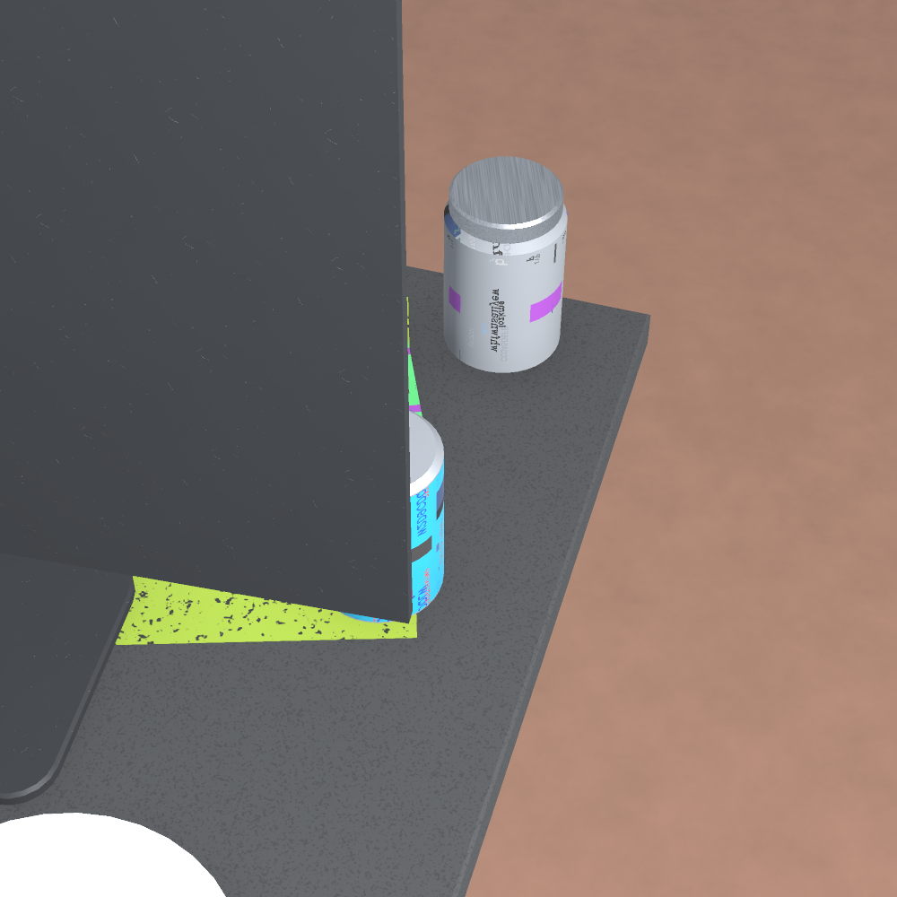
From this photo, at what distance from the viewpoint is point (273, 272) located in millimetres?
754

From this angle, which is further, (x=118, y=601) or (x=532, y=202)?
(x=532, y=202)

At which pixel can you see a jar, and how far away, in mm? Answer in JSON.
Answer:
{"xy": [504, 264], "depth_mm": 1111}

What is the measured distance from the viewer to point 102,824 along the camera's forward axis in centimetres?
93.0

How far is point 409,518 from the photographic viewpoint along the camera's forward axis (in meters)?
0.855

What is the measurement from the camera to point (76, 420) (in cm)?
84.8

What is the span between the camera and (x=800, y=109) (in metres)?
2.508

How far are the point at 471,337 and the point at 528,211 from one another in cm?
10.0

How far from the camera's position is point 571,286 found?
7.401 ft

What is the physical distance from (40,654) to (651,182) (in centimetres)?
153.8

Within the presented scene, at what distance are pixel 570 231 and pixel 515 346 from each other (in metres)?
1.190

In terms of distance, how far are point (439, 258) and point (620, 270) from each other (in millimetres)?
227

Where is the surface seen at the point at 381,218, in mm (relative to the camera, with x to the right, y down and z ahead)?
(-26, -91, 720)

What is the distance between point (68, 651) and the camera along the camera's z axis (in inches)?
40.06

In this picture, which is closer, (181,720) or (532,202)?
(181,720)

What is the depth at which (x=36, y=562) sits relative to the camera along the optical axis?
1062mm

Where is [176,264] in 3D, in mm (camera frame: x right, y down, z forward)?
(-114, -77, 762)

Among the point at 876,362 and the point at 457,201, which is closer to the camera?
the point at 457,201
